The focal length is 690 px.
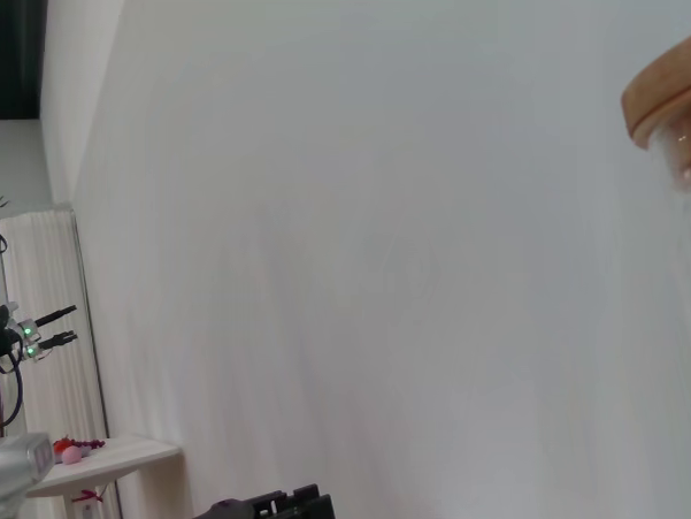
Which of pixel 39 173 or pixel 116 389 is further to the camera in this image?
pixel 39 173

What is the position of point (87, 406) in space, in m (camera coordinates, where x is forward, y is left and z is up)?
(3.357, 1.229, -0.703)

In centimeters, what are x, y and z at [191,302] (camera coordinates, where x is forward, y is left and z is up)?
(172.8, 38.2, -10.5)

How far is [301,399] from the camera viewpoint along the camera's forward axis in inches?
46.52

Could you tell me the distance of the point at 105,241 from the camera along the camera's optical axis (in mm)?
2701

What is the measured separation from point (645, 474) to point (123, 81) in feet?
6.163

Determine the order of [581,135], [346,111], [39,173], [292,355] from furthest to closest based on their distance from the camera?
[39,173]
[292,355]
[346,111]
[581,135]

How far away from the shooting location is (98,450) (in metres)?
2.524

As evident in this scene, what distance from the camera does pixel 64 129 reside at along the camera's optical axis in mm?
3180

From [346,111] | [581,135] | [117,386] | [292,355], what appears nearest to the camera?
[581,135]

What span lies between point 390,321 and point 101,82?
71.52 inches

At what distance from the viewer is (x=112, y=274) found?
8.754ft

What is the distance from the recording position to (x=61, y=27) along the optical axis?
9.935ft

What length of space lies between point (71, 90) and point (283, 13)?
2145mm

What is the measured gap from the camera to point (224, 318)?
4.942ft

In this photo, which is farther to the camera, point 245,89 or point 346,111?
point 245,89

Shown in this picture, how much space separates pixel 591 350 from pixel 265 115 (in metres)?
0.733

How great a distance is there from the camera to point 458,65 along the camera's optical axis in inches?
28.16

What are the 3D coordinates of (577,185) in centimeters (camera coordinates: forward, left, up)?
(59.8, -19.8, 6.3)

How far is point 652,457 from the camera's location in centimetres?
56.4

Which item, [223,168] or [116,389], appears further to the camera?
[116,389]

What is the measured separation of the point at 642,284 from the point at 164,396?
1.758m

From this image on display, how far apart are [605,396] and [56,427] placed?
3.212 meters
